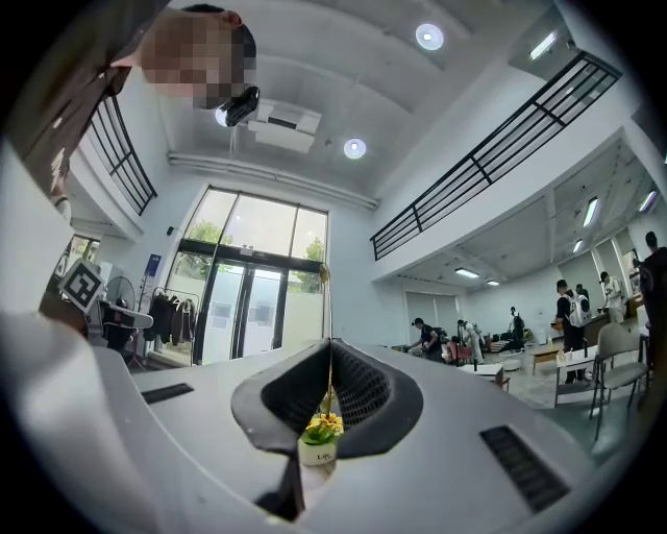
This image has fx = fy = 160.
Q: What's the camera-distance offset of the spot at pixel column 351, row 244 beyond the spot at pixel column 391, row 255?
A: About 74 cm
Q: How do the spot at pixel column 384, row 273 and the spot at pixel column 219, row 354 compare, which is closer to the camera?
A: The spot at pixel column 219, row 354
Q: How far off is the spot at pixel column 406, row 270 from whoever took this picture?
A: About 374 cm
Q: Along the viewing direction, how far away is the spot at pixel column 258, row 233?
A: About 350 cm
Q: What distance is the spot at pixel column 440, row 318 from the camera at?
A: About 436 cm
